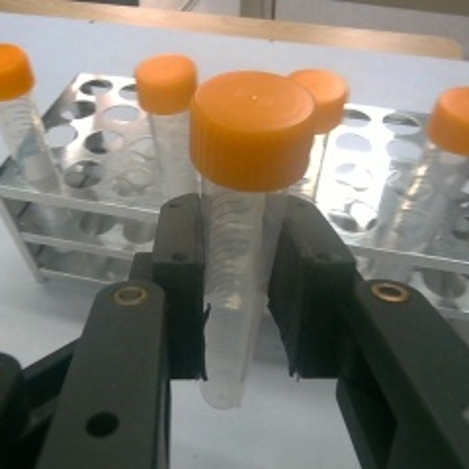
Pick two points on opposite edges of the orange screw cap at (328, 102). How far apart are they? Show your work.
Actual span ≈ 1.9 cm
Edge pixels: (313, 69), (339, 124)
Span in the image = sqrt((339 - 313)^2 + (124 - 69)^2) = 61 px
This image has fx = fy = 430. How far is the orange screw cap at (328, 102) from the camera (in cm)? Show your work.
Distance from the camera = focal length * actual span / span in the image = 430 * 1.9 / 61 = 13.4 cm
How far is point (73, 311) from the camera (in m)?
0.228
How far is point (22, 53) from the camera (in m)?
0.151
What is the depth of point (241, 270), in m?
0.084
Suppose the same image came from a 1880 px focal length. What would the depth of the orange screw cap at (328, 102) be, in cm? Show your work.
Distance from the camera = focal length * actual span / span in the image = 1880 * 1.9 / 61 = 58.6 cm
